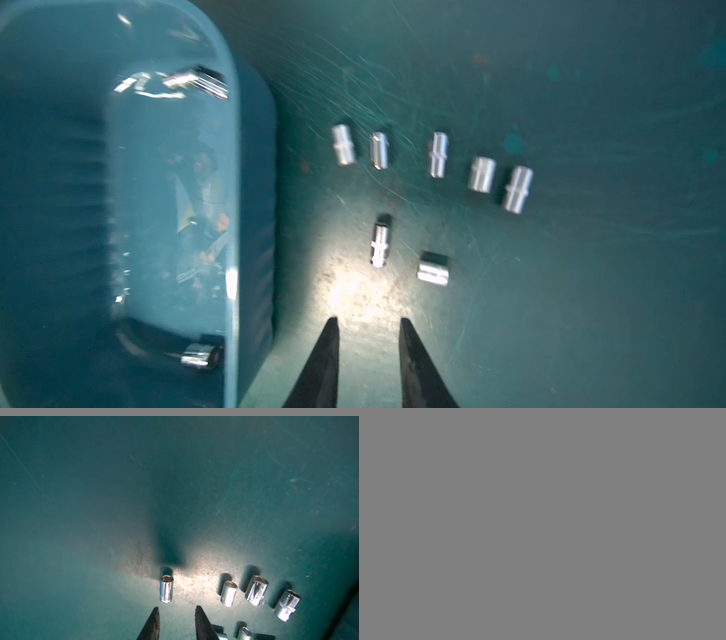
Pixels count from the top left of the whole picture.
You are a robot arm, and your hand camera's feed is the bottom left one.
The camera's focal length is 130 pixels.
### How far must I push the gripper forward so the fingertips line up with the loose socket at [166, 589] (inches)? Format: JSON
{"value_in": 0.4}

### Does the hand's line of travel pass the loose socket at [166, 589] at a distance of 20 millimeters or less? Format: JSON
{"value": true}

